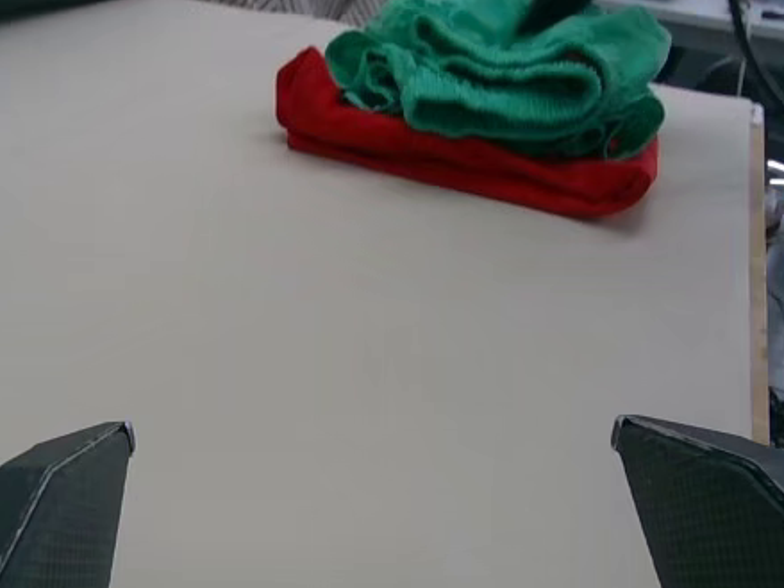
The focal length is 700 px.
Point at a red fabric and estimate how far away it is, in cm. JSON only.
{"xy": [325, 127], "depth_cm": 41.5}
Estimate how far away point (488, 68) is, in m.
0.38
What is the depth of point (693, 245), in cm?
35.8
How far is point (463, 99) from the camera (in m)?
0.38
